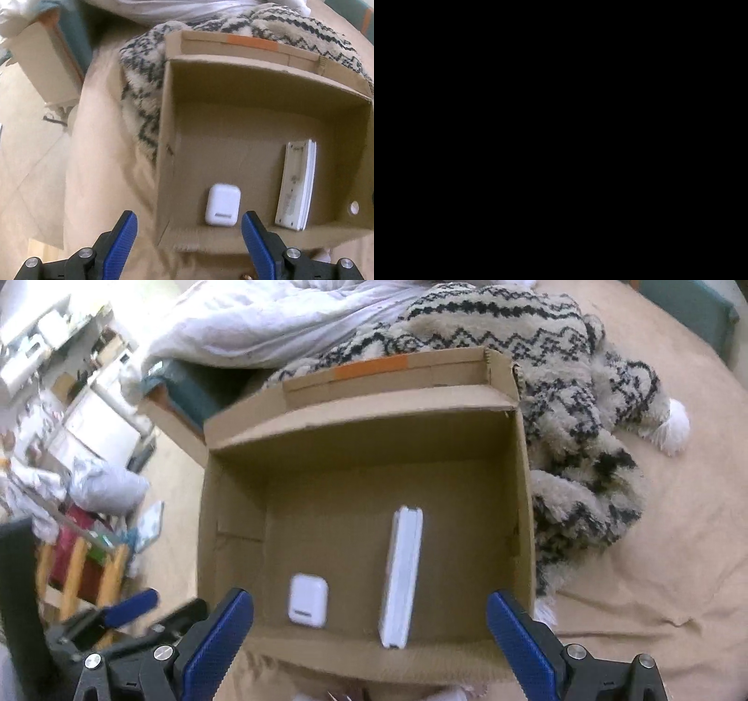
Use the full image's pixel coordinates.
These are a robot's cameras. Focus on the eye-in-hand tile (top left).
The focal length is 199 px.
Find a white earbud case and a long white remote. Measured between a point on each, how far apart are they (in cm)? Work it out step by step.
White earbud case: pixel (223, 205), depth ~ 24.8 cm
Long white remote: pixel (296, 185), depth ~ 23.9 cm
Gap across the image ~ 10.4 cm
Depth gap = 24.8 - 23.9 = 0.9 cm
Distance = sqrt(gap across the image**2 + depth gap**2) = sqrt(10.4**2 + 0.9**2) = 10.4 cm
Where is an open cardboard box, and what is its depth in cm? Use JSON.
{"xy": [349, 232], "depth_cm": 18.6}
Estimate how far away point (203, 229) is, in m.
0.242
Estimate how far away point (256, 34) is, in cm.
34.9
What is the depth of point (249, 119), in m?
0.281
